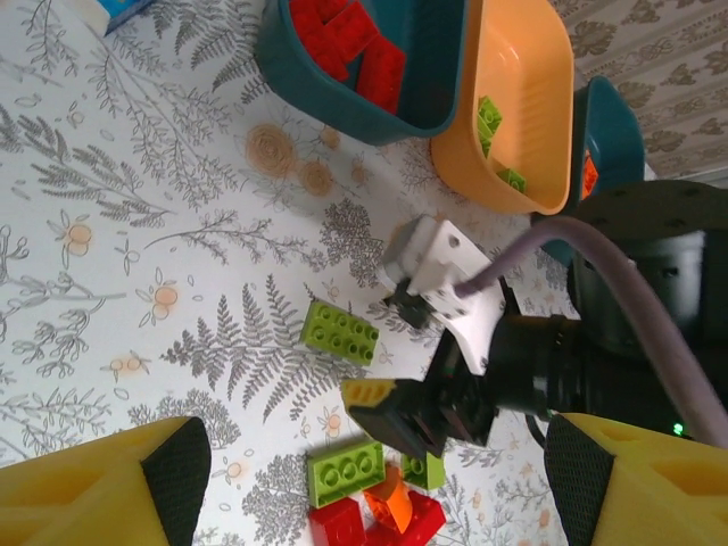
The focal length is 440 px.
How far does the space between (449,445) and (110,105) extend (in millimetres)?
380

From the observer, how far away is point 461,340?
0.225 metres

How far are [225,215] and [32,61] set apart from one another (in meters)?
0.131

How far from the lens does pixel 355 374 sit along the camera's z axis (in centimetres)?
35.6

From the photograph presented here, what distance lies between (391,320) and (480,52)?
0.818ft

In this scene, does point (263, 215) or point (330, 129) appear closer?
point (263, 215)

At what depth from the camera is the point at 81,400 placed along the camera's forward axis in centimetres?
24.0

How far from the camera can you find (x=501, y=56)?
0.524m

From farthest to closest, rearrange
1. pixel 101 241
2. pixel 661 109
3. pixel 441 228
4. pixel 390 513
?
1. pixel 661 109
2. pixel 390 513
3. pixel 101 241
4. pixel 441 228

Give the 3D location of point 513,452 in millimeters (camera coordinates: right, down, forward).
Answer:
(157, 192, 474)

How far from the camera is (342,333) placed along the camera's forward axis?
0.340 meters

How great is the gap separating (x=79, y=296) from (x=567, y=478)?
257mm

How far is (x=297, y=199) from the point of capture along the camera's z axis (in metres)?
0.337

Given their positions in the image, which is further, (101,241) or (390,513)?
(390,513)

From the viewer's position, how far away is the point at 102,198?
10.08 inches

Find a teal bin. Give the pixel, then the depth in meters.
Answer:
[275, 63], 0.306 meters

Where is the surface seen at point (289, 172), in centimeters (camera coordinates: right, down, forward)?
(-5.9, -7.7, 33.5)

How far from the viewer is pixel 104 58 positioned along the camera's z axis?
0.263 m
